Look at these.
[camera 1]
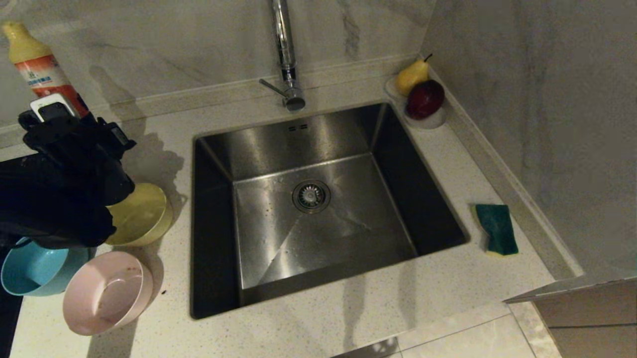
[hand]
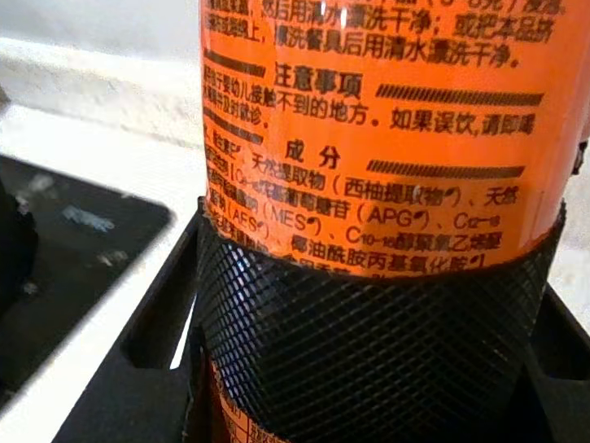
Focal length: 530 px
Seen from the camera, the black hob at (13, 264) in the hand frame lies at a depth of 10.4 in.
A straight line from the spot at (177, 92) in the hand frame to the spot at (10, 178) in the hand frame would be 4.6 in long.
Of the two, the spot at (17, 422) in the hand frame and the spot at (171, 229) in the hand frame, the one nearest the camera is the spot at (17, 422) in the hand frame.
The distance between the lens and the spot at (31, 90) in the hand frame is 14.9 in.
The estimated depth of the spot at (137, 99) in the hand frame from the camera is 13.0 in.
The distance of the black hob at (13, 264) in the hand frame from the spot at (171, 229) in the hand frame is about 3.2 in.
